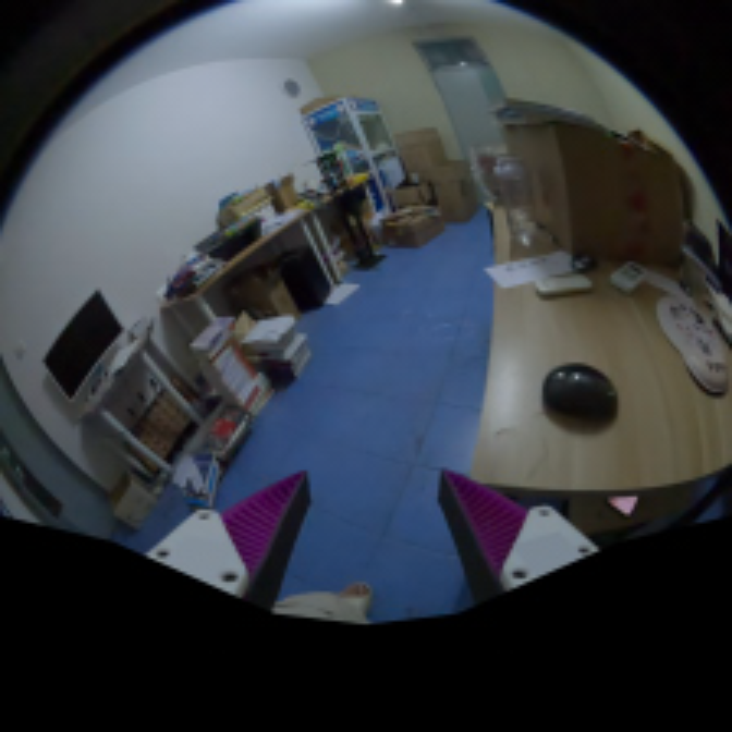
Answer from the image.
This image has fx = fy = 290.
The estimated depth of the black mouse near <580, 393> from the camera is 24 centimeters.
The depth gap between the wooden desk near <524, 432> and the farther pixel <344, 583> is 49 centimeters.
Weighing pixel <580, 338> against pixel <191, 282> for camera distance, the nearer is pixel <580, 338>.
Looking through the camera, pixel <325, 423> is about 133 centimeters away.
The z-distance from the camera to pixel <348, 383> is 148 centimeters.
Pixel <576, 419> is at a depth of 25 centimeters.
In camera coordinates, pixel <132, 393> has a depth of 134 centimeters.
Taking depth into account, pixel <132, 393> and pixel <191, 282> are 83 centimeters apart.
